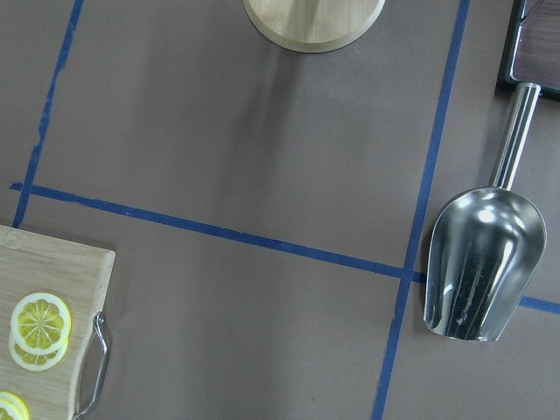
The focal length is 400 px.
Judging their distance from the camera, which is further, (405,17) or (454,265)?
(405,17)

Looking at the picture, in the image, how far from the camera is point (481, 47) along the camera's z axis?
1.351ft

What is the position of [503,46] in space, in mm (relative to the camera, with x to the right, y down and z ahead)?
(227, -165, 411)

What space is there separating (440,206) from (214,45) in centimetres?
28.5

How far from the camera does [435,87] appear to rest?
411mm

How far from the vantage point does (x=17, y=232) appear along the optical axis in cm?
40.5

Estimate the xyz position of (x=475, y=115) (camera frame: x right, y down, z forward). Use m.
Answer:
(0.196, -0.093, 0.407)

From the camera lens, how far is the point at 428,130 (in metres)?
0.408

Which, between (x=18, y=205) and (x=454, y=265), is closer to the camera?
(x=454, y=265)

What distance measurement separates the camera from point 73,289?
1.296 feet

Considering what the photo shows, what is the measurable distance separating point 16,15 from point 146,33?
148 millimetres

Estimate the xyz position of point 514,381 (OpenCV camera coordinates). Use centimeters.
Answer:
(22.3, 16.6, 38.6)

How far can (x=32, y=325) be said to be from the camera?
0.388 m

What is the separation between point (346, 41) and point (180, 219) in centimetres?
24.8

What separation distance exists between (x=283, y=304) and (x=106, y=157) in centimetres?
23.7

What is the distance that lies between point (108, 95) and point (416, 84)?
1.050ft

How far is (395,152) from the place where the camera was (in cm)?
40.7

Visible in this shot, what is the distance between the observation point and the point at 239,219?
41.0 cm

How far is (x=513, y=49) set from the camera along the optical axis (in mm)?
397

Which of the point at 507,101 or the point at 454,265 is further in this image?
the point at 507,101

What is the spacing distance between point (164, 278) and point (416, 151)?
285 millimetres
